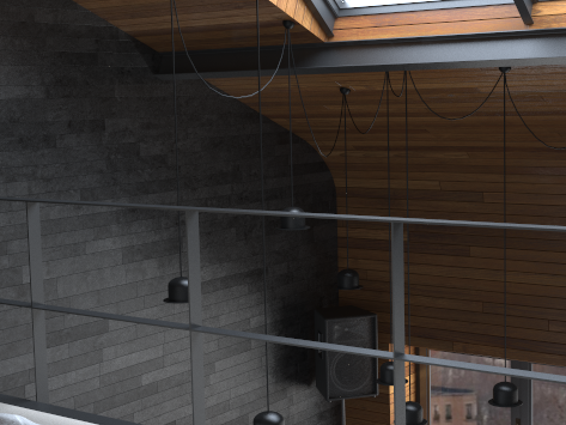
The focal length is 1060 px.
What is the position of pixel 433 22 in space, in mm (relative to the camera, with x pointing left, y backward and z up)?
(-872, -6130, 1100)

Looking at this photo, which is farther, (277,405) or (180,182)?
(277,405)

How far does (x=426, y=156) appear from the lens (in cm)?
838

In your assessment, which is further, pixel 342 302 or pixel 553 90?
pixel 342 302

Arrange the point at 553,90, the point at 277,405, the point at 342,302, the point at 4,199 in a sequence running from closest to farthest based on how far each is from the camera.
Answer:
the point at 4,199, the point at 553,90, the point at 277,405, the point at 342,302

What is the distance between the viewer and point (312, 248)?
8.96 meters

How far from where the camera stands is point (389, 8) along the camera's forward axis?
6326mm

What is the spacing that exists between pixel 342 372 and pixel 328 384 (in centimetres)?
15

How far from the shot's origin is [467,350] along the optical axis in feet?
28.3

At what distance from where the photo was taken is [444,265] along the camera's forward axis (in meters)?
8.66

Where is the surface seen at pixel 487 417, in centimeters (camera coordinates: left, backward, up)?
(-176, -910, -176)

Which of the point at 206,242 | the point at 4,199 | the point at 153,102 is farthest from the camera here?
the point at 206,242

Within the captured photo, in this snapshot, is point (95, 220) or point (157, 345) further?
point (157, 345)

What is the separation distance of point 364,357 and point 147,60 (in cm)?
308

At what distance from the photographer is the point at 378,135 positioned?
27.1 feet

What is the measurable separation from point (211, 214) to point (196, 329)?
3.70 meters

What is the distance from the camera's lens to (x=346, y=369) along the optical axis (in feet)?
29.8

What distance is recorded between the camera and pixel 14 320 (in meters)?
6.41

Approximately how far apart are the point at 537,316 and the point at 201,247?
2.67m

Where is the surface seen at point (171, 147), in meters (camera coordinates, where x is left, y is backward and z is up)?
(0.78, -7.48, 0.45)

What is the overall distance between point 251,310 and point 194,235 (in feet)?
13.7

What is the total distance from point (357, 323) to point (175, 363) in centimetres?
172

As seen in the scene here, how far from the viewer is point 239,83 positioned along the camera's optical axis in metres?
7.65
